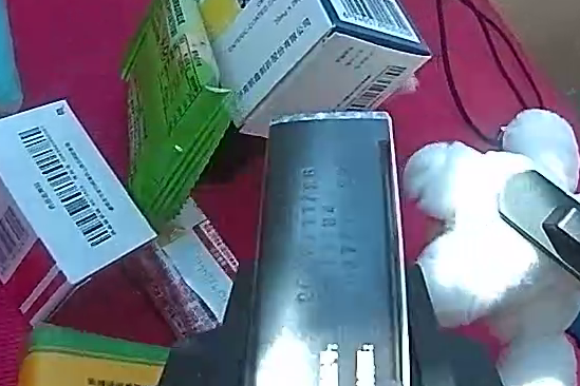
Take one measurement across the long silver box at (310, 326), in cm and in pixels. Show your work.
Real size ~ 2.2 cm
Opposite edges: (253, 326), (406, 326)
Size in pixels = 406 - 253 = 153 px
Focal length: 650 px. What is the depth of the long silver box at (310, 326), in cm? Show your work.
Distance from the camera = focal length * real size / size in pixels = 650 * 2.2 / 153 = 9.3 cm
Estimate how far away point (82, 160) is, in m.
0.17
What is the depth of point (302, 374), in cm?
8.6
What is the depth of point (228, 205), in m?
0.24
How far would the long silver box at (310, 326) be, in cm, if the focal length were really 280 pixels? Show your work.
Distance from the camera = focal length * real size / size in pixels = 280 * 2.2 / 153 = 4.0 cm
